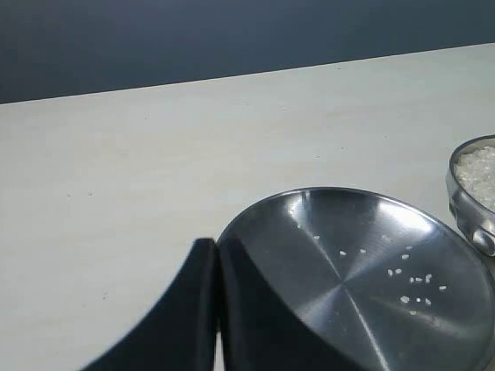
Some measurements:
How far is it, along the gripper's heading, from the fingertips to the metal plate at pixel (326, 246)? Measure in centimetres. 21.4 centimeters
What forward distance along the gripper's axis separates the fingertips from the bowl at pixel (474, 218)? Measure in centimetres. 17.5 centimeters
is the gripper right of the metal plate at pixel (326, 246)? no
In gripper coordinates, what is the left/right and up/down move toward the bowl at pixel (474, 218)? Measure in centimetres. right by 18.5 centimeters and down by 8.0 centimeters
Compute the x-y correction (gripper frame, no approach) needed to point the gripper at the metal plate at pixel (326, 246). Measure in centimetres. right by 9.4 centimeters and down by 12.7 centimeters
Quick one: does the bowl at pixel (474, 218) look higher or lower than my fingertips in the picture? higher
